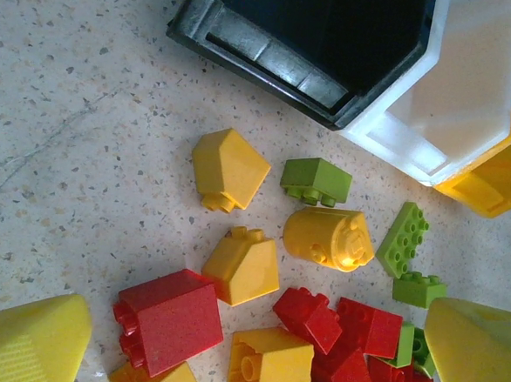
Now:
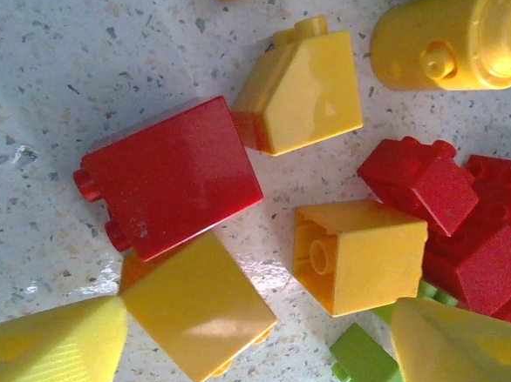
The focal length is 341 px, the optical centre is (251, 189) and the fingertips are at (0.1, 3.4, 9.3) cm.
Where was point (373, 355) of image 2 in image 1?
out of view
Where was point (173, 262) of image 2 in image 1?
[167, 380]
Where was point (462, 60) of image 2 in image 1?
[329, 256]
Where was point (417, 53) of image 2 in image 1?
[307, 246]
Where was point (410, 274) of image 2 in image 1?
[304, 381]
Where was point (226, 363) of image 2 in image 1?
out of view
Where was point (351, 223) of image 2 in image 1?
[270, 345]
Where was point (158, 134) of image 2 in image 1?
[173, 303]
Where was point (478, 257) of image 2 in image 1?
[344, 368]
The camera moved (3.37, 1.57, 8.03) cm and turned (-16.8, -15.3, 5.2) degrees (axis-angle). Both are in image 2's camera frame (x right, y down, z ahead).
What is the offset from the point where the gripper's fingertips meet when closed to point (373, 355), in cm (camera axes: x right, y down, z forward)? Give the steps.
In image 1: out of view, so can't triangulate
Depth ≈ 15.1 cm
Right of the camera ≈ 5.5 cm
Down from the camera ≈ 7.5 cm
From the fingertips = (right, down, depth) − fingertips = (5.5, 7.5, 15.1) − (0.1, 3.4, 9.3) = (5.4, 4.1, 5.8) cm
Between the fingers? no
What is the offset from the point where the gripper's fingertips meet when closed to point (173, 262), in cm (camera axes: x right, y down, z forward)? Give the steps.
In image 1: (167, 380)
Lens distortion: small
With the camera's turn undone = (167, 380) rotated by (16.8, 15.3, -5.2) degrees = (275, 263)
Parallax in x = 275 − 173 = 102 px
Pixels from centre = 275 − 251 = 24 px
Depth = (focal length × move right − pixels from centre × move ahead) / parallax = (341 × 3.37 − 24 × 8.03) / 102 = (1149.17 − 192.72) / 102 = 956.45 / 102 = 9.4 cm
Right of the camera = (x − centre x) × depth / focal length = (173 − 251) × 9.4 / 341 = -2.2 cm
Down from the camera = (y − centre y) × depth / focal length = (262 − 189) × 9.4 / 341 = 2.0 cm
From the fingertips = (right, down, depth) − fingertips = (-2.2, 2.0, 9.4) − (0.1, 3.4, 9.3) = (-2.3, -1.4, 0.1) cm
Between the fingers? maybe
